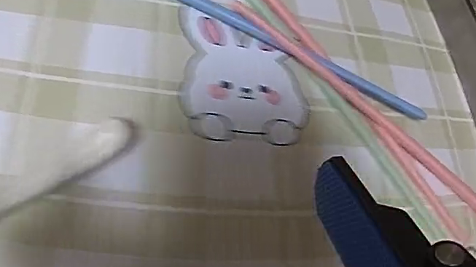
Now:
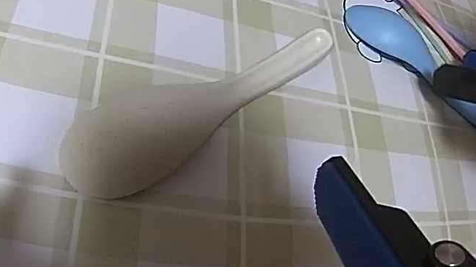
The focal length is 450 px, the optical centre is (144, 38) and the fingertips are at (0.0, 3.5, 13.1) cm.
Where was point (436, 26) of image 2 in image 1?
[328, 75]
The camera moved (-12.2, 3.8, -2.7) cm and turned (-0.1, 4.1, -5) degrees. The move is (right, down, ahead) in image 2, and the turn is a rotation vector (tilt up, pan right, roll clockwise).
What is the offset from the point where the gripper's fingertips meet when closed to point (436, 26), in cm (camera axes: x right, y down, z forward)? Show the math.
Same point in image 1: (328, 75)
Lens distortion: too large to triangulate
Depth ~ 27.7 cm
Right of the camera ~ 21.2 cm
Down from the camera ~ -0.8 cm
From the fingertips = (right, down, depth) - fingertips = (21.2, -0.8, 27.7) - (0.0, 3.5, 13.1) = (21.2, -4.3, 14.6) cm
Would the fingertips close on that exact spot? no
